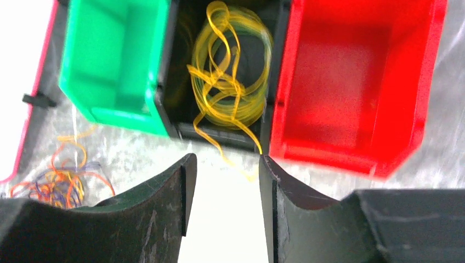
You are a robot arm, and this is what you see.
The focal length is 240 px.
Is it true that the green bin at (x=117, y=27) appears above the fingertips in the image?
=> Yes.
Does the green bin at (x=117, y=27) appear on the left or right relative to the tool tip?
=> Left for the green bin at (x=117, y=27).
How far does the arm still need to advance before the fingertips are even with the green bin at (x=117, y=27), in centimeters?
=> The green bin at (x=117, y=27): 22.9 centimeters.
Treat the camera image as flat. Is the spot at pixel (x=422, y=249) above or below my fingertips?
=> In the camera image, the spot at pixel (x=422, y=249) is below the fingertips.
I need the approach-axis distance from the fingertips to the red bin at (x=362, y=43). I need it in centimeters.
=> I'd say 16.8 centimeters.
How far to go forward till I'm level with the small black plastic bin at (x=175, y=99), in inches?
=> About 4.4 inches, forward only.
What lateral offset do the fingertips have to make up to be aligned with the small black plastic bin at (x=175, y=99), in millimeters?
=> Maybe 62 millimeters to the left.
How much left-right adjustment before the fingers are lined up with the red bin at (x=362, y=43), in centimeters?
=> I'd say 14.9 centimeters to the right.
